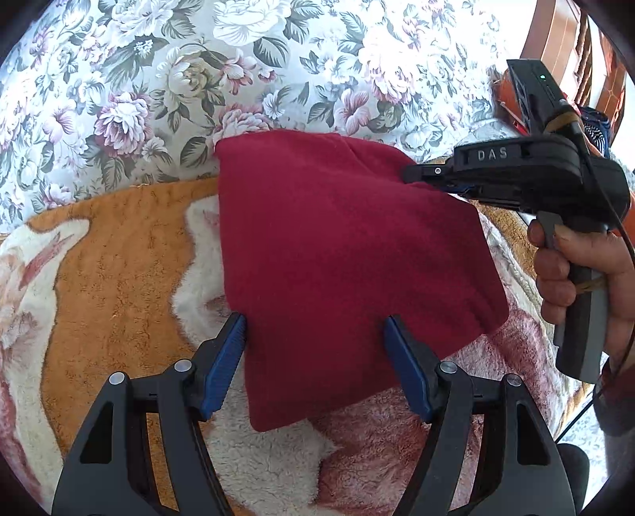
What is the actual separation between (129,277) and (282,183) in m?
0.147

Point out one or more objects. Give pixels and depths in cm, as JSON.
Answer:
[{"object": "dark red fleece garment", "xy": [341, 254], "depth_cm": 13.9}]

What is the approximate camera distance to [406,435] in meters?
0.119

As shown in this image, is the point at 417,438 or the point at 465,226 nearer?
the point at 417,438

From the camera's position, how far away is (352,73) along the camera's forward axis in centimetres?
26.3

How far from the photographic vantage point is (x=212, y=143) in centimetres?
25.1

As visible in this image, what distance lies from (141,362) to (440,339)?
190mm

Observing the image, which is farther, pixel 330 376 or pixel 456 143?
pixel 456 143

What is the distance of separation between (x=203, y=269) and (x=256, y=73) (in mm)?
235

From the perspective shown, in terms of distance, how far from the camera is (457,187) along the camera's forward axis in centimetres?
16.2

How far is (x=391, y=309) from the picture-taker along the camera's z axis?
0.130 metres

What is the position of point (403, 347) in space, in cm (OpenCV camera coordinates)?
(3.6, 3.5, 9.0)

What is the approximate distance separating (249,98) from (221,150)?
88mm

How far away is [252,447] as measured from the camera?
102 mm

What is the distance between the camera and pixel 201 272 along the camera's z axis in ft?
0.581

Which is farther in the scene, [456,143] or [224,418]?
[456,143]

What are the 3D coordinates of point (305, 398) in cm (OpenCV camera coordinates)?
(-0.4, 6.8, 10.7)

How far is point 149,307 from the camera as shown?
14.6 cm
